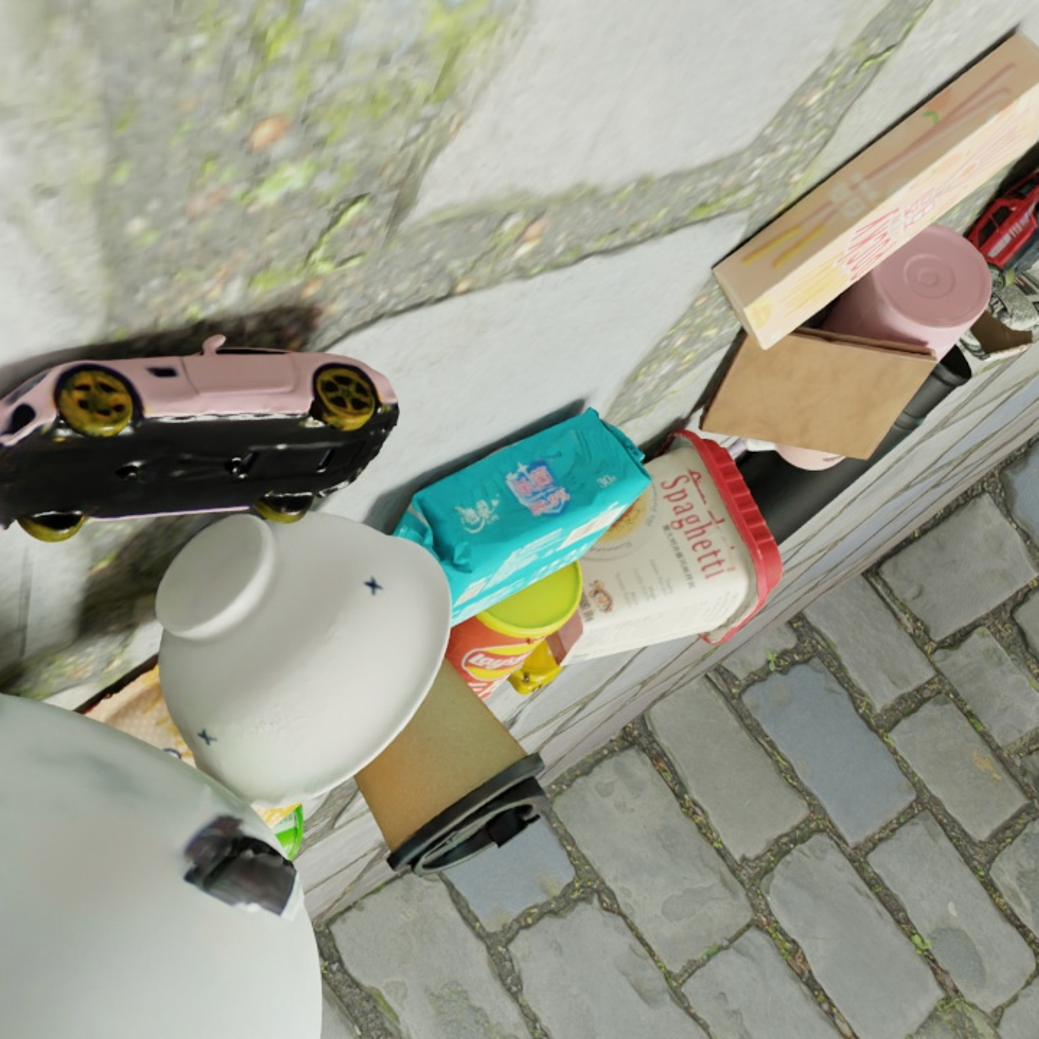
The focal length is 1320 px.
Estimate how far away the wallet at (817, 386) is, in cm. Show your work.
Edge pixels: (700, 428), (935, 359)
Actual size across the view ≈ 13.5 cm
Size in pixels = √((935 - 700)² + (428 - 359)²) = 245 px
Depth = focal length · actual size / size in pixels = 1320 · 13.5 / 245 = 72.7 cm
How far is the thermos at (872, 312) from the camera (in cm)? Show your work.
Edge pixels: (965, 237), (785, 455)
Actual size across the view ≈ 16.5 cm
Size in pixels = √((965 - 785)² + (455 - 237)²) = 283 px
Depth = focal length · actual size / size in pixels = 1320 · 16.5 / 283 = 77.0 cm
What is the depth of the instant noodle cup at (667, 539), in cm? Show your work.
Edge pixels: (716, 443), (560, 664)
Actual size across the view ≈ 16.0 cm
Size in pixels = √((716 - 560)² + (664 - 443)²) = 271 px
Depth = focal length · actual size / size in pixels = 1320 · 16.0 / 271 = 77.9 cm
